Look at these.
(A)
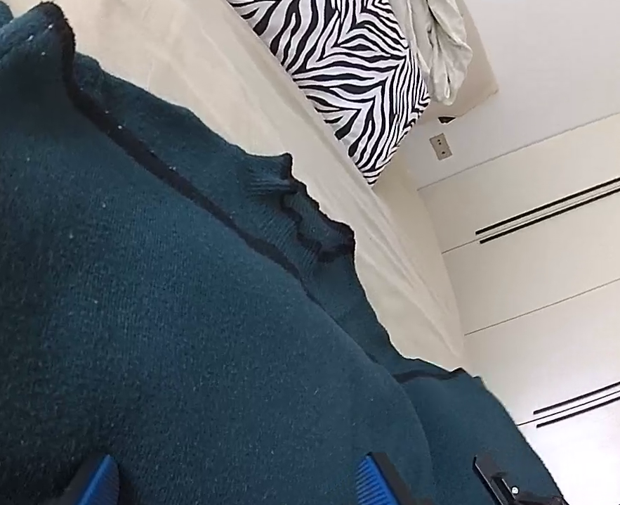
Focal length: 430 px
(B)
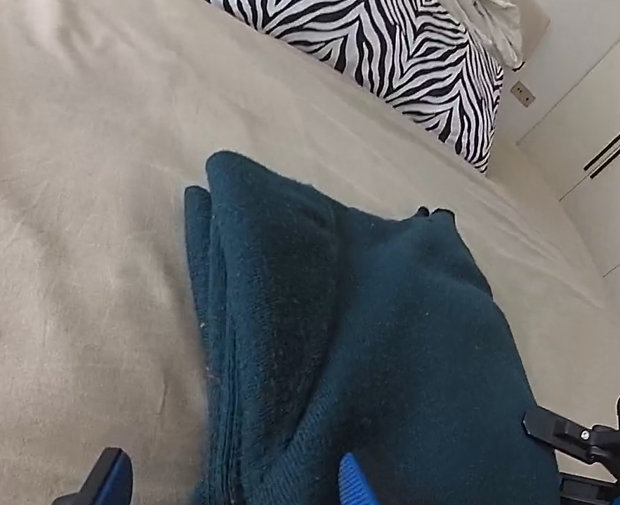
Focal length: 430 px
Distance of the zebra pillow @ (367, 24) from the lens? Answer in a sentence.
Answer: Judging by eye, the zebra pillow @ (367, 24) is 24.8 inches from the camera.
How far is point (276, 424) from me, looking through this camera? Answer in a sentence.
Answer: Point (276, 424) lies at roughly 5.5 inches from the camera.
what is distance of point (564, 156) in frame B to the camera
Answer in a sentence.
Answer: Point (564, 156) in frame B sits 82.5 inches from the camera.
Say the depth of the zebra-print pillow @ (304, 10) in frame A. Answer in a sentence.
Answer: The scene depth at the zebra-print pillow @ (304, 10) in frame A is 23.2 inches.
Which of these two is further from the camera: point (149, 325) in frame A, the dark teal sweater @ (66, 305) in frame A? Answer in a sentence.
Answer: Between point (149, 325) in frame A and the dark teal sweater @ (66, 305) in frame A, the greater distance from the camera belongs to point (149, 325) in frame A.
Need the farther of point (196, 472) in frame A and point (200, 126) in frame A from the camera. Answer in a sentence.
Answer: For point (196, 472) in frame A versus point (200, 126) in frame A, the deeper object is point (200, 126) in frame A.
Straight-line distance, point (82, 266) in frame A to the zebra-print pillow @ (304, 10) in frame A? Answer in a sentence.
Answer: Measured in 3D, the distance from point (82, 266) in frame A to the zebra-print pillow @ (304, 10) in frame A is 23.8 inches.
